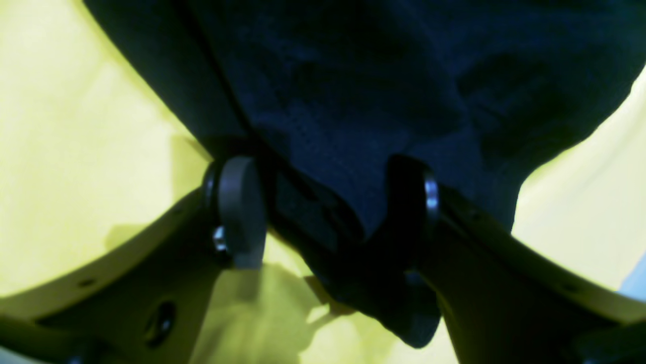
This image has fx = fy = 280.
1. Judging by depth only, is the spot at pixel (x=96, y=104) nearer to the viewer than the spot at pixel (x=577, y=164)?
yes
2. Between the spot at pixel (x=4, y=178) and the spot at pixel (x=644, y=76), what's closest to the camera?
spot at pixel (x=4, y=178)
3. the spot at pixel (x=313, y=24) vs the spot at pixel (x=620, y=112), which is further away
spot at pixel (x=620, y=112)
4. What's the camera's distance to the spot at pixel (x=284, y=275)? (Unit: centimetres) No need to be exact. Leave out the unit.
13
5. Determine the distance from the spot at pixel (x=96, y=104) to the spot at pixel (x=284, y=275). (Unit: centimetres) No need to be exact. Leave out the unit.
10
